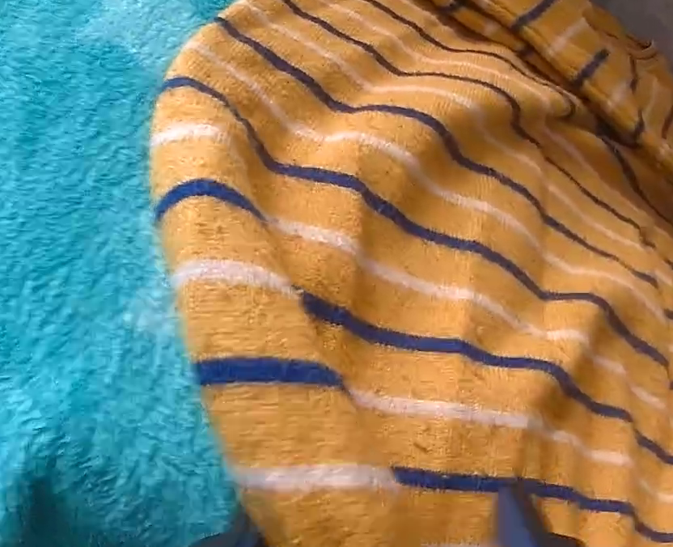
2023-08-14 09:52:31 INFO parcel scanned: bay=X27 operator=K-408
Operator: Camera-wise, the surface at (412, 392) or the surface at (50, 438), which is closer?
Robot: The surface at (50, 438), it seems.
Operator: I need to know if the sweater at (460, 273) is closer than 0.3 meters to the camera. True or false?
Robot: true
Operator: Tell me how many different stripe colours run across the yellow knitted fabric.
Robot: There are two stripe colours, dark blue and white.
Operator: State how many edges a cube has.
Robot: A cube has 12 edges.
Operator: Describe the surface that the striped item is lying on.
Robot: A fluffy turquoise fabric
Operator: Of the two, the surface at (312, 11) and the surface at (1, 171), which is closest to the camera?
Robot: Looks like the surface at (1, 171).
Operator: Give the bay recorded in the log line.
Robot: The bay recorded is X27.
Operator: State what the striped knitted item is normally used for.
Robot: Wearing to keep warm
